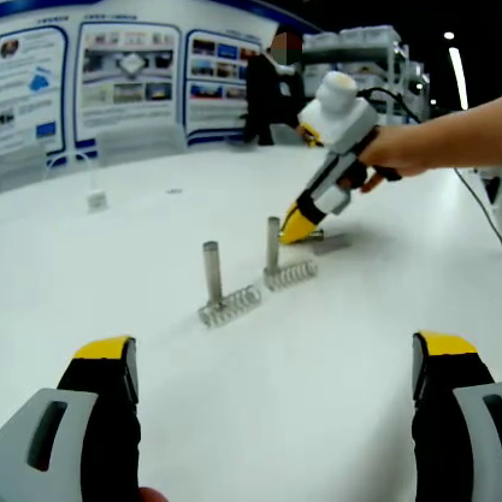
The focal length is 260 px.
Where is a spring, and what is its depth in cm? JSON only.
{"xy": [294, 273], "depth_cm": 24.4}
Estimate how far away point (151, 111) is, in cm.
189.5
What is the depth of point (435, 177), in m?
0.855
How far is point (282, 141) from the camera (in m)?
1.438
